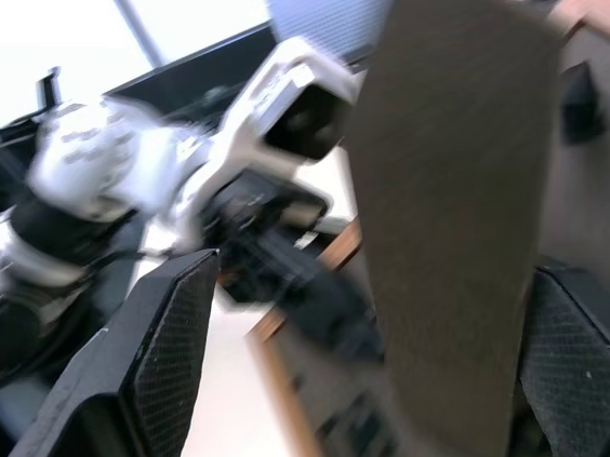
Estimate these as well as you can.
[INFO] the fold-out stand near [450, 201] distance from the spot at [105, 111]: 0.215 m
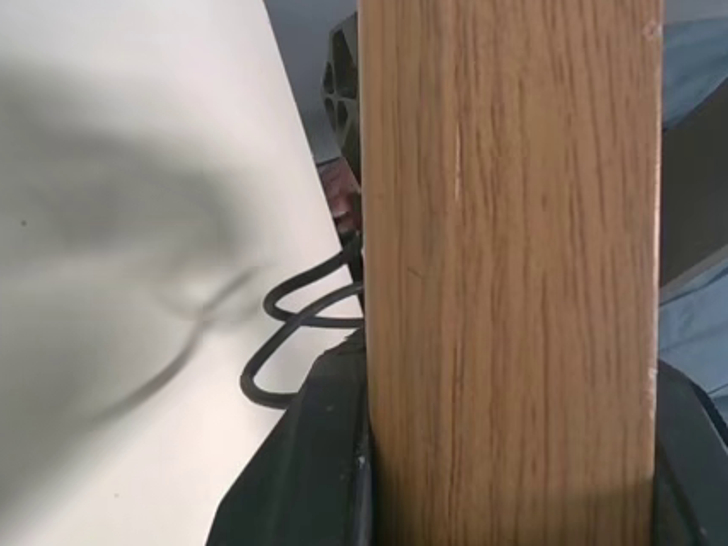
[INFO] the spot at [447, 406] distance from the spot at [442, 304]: 0.010 m
